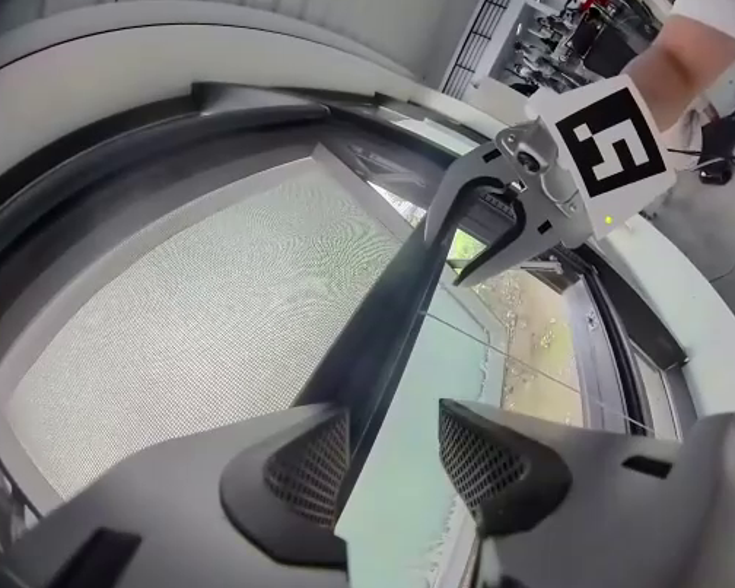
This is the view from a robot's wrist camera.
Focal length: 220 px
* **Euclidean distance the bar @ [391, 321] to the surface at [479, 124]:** 3158 millimeters
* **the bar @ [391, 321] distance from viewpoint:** 140 millimeters
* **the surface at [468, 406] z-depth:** 76 millimeters
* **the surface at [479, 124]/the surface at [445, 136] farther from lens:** The surface at [479, 124]
